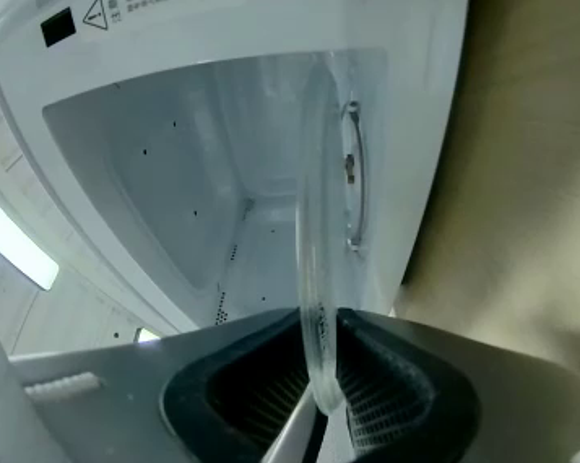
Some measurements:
d_depth(pixel (164, 221), pixel (189, 26)) - 14.7 cm
distance from camera to pixel (171, 46) - 8.7 cm
farther item, pixel (122, 320) vs pixel (119, 73) - pixel (122, 320)
3D dist pixel (189, 26) to pixel (278, 12) - 3.9 cm
